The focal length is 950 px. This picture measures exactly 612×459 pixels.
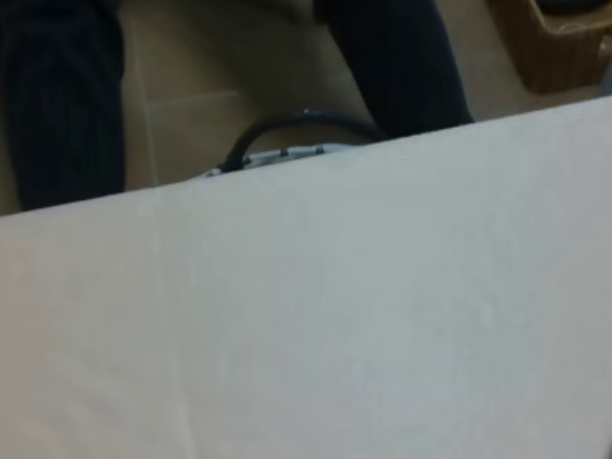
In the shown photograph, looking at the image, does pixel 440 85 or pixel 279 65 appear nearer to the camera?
pixel 440 85

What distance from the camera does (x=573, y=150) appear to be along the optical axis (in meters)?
0.43

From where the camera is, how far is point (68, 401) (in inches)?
14.37

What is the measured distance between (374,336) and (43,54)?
0.66 meters

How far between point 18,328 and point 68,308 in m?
0.02

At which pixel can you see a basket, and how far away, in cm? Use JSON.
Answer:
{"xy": [522, 26], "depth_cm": 128.7}

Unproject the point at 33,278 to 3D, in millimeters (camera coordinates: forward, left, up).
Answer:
(395, 112, -20)

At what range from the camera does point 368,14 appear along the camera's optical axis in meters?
0.93

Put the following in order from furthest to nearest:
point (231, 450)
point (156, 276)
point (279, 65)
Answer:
point (279, 65) > point (156, 276) > point (231, 450)

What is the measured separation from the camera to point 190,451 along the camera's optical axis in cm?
35.4

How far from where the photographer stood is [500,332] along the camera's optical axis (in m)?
0.38

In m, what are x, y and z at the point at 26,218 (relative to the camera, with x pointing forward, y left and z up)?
(0.411, 0.119, 0.005)

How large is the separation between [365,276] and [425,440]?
75 millimetres

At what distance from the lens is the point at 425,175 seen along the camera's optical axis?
426 mm

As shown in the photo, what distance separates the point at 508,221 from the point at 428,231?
0.04 meters

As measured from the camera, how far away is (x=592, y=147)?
43.5 cm

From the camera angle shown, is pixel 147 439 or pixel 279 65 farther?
pixel 279 65

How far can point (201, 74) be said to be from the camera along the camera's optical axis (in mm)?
1289
